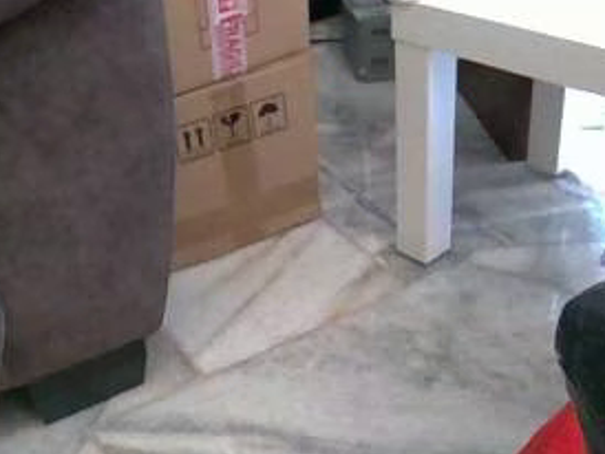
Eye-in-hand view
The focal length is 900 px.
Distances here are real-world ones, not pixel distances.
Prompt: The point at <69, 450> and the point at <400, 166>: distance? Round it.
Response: 18 in

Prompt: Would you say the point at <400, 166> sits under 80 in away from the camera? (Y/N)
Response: Y

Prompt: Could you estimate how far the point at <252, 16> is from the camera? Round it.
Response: 39 in

